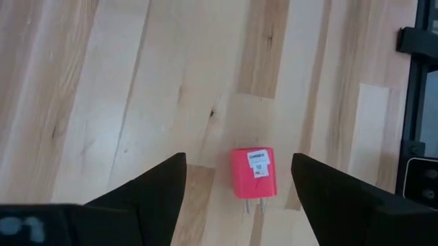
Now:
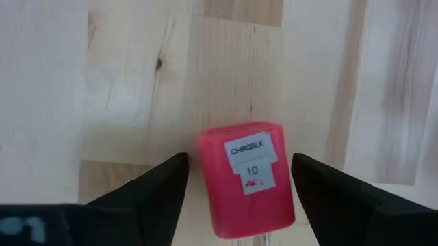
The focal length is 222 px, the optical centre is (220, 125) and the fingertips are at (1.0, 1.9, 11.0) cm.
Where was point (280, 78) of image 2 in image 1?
[273, 124]
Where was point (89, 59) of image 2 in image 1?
[178, 109]
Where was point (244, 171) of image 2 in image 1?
[254, 166]
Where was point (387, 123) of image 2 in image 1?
[329, 154]
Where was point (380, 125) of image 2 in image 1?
[326, 155]
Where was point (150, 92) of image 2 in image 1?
[205, 128]
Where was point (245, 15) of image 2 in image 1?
[257, 92]
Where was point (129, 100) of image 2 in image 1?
[194, 131]
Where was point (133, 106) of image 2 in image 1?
[195, 135]
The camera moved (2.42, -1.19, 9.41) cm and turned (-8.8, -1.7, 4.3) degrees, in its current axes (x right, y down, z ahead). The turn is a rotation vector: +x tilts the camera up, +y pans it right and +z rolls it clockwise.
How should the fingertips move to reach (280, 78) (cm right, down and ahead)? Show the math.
Match in image 1: (273, 124)
Lens distortion: small
Corrected for the turn = (273, 124) rotated by (8.8, 1.7, -4.3) degrees = (279, 85)
Parallax in y = 85 − 78 = 7 px, too small to triangulate
Estimated depth ≈ 10.7 cm
Right of the camera = (x − centre x) × depth ÷ focal length = (280 − 220) × 10.7 ÷ 222 = 2.9 cm
Down from the camera = (y − centre y) × depth ÷ focal length = (78 − 125) × 10.7 ÷ 222 = -2.3 cm
From the fingertips = (right, down, depth) − fingertips = (2.9, -2.3, 10.7) − (1.0, 1.9, 11.0) = (1.9, -4.2, -0.3) cm
Is that point where the fingertips would close? no
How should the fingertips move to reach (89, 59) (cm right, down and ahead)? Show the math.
Match in image 1: (178, 109)
Lens distortion: small
Corrected for the turn = (178, 109) rotated by (8.8, 1.7, -4.3) degrees = (182, 77)
Parallax in x = 182 − 89 = 93 px
Pixels from centre = 182 − 220 = -38 px
Depth = (focal length × move right − pixels from centre × move ahead) ÷ parallax = (222 × 2.42 − (-38) × 9.41) ÷ 93 = (537.24 − (-357.58)) ÷ 93 = 894.82 ÷ 93 = 9.6 cm
Right of the camera = (x − centre x) × depth ÷ focal length = (89 − 220) × 9.6 ÷ 222 = -5.7 cm
Down from the camera = (y − centre y) × depth ÷ focal length = (59 − 125) × 9.6 ÷ 222 = -2.9 cm
From the fingertips = (right, down, depth) − fingertips = (-5.7, -2.9, 9.6) − (1.0, 1.9, 11.0) = (-6.7, -4.8, -1.4) cm
Is that point where the fingertips would close? no
